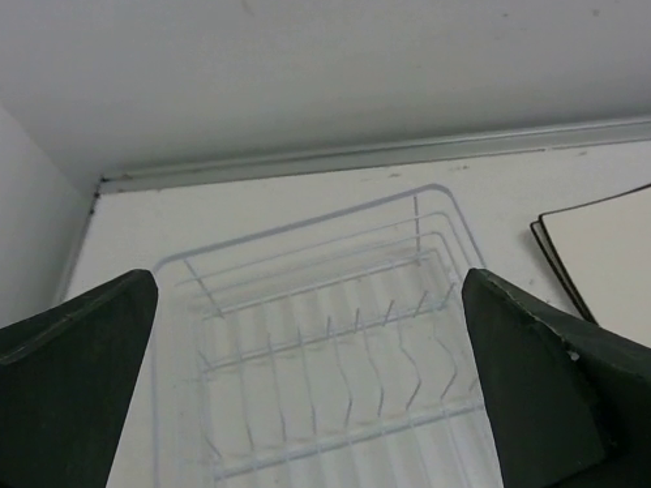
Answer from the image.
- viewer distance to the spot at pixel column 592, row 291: 19.5 inches.
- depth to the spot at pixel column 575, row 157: 24.4 inches.
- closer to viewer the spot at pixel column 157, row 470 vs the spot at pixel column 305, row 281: The spot at pixel column 157, row 470.
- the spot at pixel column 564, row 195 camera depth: 23.4 inches.
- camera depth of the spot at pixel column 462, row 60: 24.1 inches.
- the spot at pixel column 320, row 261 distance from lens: 23.7 inches.
